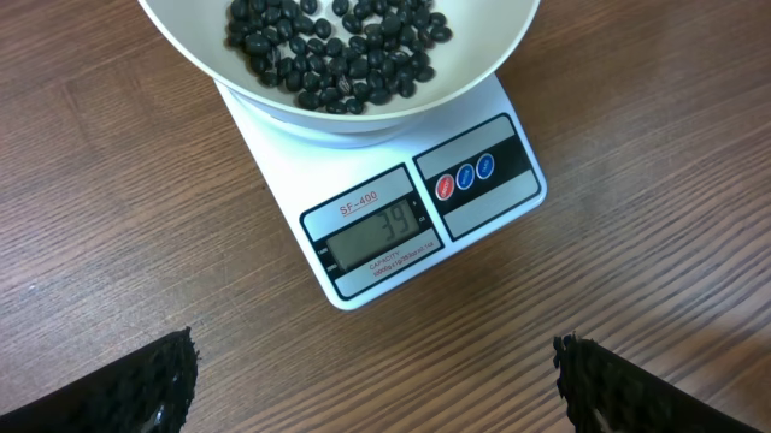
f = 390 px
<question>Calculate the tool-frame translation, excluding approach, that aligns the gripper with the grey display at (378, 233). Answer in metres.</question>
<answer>left 0.004 metres, down 0.035 metres</answer>
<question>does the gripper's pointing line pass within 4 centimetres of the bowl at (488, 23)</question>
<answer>no</answer>
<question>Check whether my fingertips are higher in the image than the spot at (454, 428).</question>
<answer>yes</answer>
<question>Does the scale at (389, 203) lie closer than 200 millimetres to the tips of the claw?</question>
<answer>yes</answer>
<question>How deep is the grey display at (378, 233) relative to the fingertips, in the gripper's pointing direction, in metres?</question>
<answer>0.127 metres</answer>
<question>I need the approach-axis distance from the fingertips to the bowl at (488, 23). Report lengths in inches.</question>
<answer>5.4 inches</answer>
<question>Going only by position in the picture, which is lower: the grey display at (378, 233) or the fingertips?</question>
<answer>the fingertips</answer>
